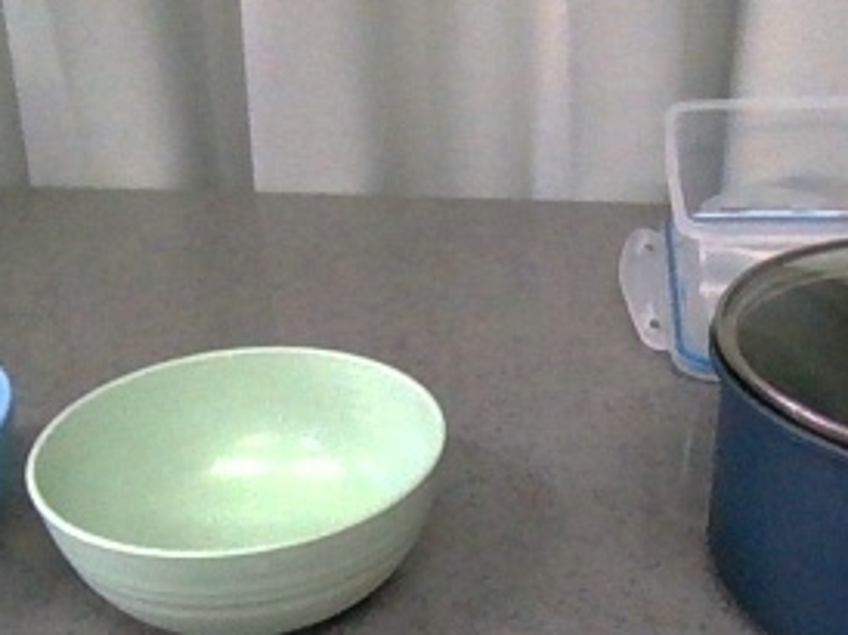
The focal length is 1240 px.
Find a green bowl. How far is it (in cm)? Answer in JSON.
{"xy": [230, 494], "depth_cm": 45.9}
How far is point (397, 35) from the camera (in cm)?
75.1
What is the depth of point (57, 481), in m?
0.397
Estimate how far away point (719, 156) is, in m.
0.746
